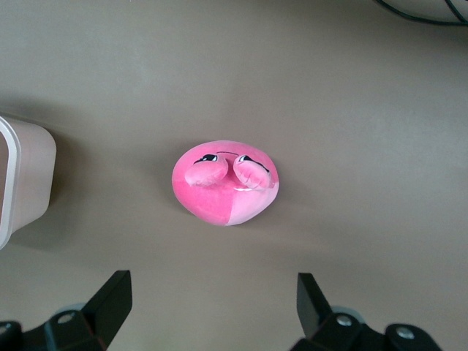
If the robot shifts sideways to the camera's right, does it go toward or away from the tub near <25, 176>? away from
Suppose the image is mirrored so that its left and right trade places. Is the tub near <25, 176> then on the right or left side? right
